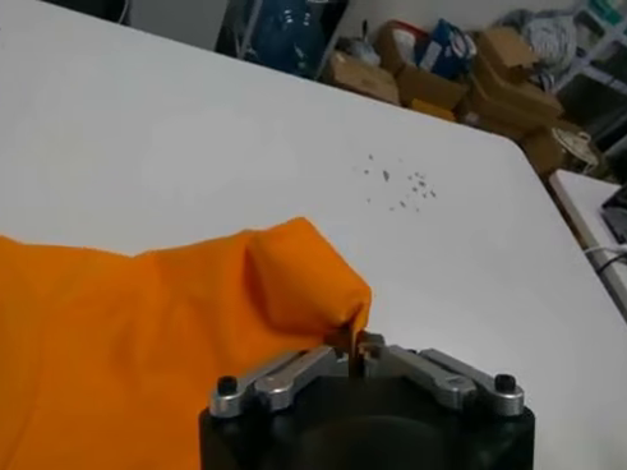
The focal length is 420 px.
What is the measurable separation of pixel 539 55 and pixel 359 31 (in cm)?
93.4

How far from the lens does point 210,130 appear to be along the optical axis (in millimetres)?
424

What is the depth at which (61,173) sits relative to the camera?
1.083 feet

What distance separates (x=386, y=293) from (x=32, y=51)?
15.36 inches

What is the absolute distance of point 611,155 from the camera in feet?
7.858

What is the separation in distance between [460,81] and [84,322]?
213.9 cm

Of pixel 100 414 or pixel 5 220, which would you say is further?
pixel 5 220

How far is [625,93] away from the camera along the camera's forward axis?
7.687ft

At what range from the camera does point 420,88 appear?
1.922 metres

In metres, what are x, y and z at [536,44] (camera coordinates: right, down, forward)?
(1.133, -0.966, 2.067)

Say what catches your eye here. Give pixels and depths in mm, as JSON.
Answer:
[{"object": "T-shirt", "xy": [113, 332], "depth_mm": 271}]

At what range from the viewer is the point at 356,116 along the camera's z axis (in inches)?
21.85

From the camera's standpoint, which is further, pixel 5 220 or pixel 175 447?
pixel 5 220

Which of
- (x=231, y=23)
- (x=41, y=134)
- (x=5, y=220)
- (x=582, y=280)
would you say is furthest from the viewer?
(x=231, y=23)

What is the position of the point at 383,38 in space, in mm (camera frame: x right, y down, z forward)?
(344, -953, 2030)

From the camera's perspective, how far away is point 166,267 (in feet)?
0.970

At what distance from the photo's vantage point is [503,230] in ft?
1.808

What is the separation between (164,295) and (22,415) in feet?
0.332
